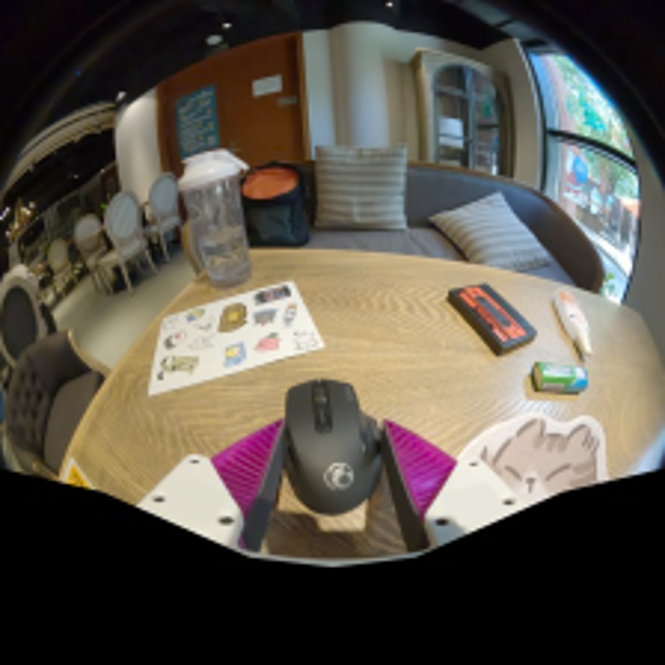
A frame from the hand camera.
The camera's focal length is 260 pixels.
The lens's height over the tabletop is 0.204 m.
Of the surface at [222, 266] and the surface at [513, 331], the surface at [513, 331] is lower.
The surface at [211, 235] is 0.098 m above the tabletop.
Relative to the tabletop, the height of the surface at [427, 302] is 0.000 m.
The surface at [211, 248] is 0.077 m above the tabletop.
